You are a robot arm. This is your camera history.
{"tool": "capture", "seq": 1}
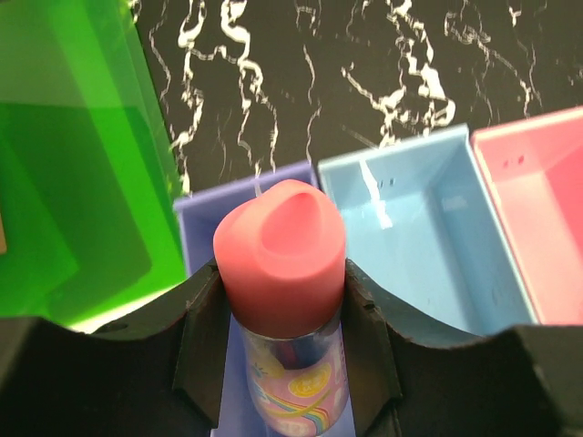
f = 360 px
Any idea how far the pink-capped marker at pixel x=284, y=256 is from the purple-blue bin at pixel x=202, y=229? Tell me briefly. approx 10.3cm
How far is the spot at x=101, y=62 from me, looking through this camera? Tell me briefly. Somewhere near 31.0cm.
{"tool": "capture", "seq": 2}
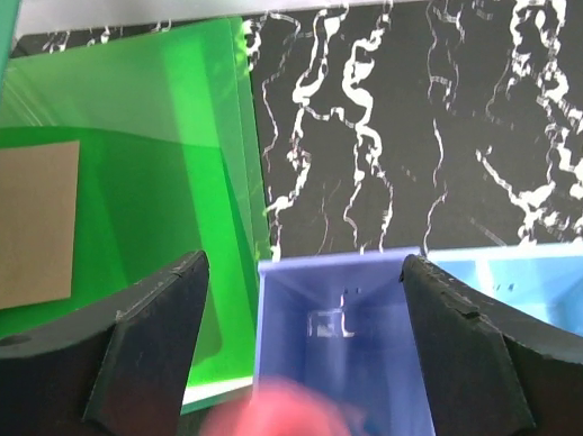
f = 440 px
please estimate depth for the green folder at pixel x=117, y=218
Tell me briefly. 32.7cm or so.
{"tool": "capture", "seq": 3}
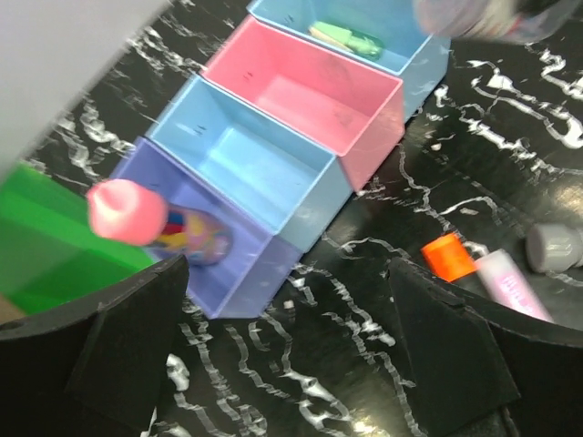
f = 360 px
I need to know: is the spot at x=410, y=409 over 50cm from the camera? no
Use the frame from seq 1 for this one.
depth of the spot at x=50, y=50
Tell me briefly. Somewhere near 31.9cm.
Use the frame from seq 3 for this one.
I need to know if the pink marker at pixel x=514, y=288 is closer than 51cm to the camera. yes
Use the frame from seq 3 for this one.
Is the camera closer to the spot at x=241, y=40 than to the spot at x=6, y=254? yes
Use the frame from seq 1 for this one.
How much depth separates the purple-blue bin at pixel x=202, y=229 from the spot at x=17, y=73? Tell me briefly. 11.8cm farther.
